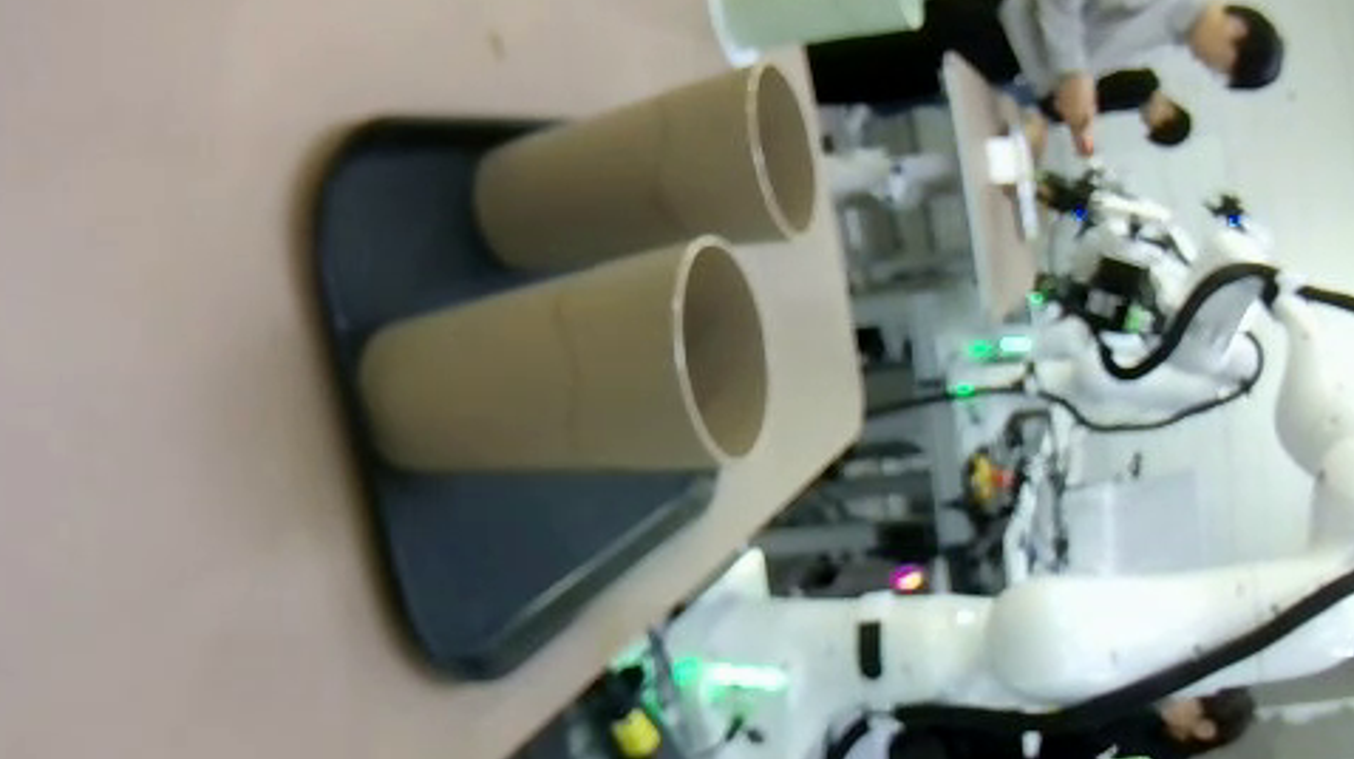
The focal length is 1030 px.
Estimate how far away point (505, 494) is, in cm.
50.9
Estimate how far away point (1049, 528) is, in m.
2.54
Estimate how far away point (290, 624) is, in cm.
37.3
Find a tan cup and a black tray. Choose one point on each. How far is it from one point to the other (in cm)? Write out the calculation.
Tan cup: pixel (715, 154), depth ≈ 43.5 cm
Black tray: pixel (494, 556), depth ≈ 49.5 cm
Difference across the image ≈ 21.1 cm
Depth difference = 49.5 - 43.5 = 6.0 cm
Straight-line distance = √(difference across the image² + depth difference²) = √(21.1² + 6.0²) = 21.9 cm
